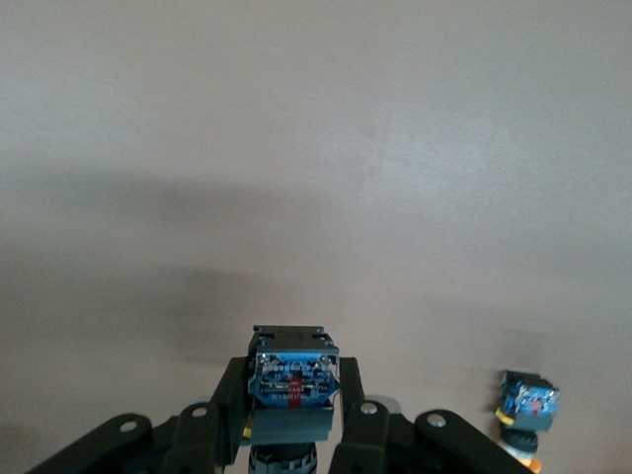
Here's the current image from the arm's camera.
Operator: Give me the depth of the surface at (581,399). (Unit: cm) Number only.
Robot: 34.0
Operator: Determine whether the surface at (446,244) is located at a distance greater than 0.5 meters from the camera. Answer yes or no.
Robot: no
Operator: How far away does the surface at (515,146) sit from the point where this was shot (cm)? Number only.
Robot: 30.0
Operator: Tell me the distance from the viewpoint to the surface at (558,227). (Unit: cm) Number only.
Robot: 31.3
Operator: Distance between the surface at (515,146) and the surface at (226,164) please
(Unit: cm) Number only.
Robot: 22.8
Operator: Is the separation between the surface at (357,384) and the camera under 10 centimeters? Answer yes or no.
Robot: no
